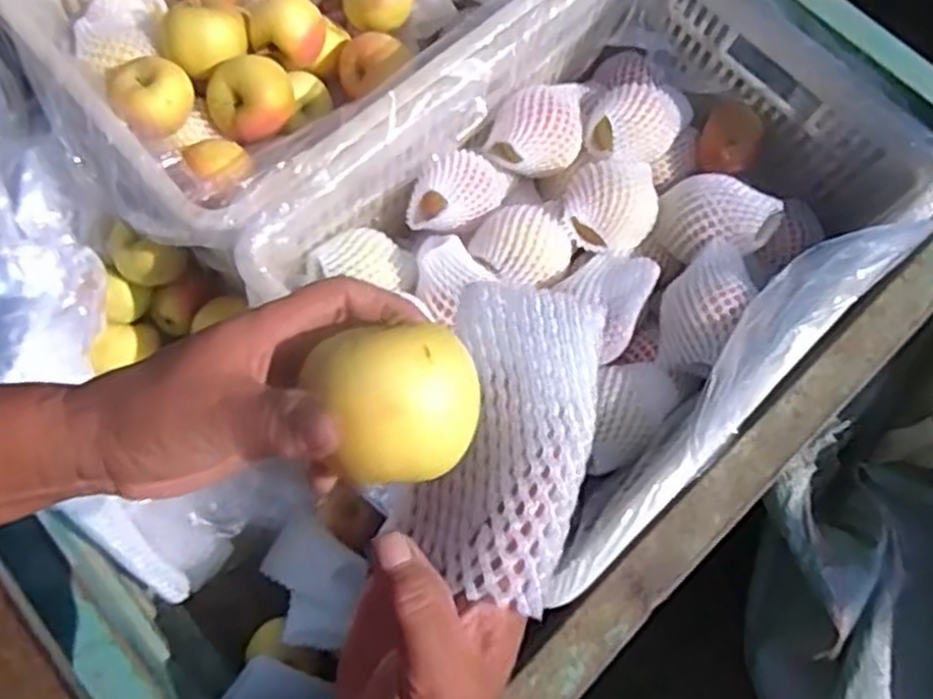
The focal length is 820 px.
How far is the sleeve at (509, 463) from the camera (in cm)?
34.3
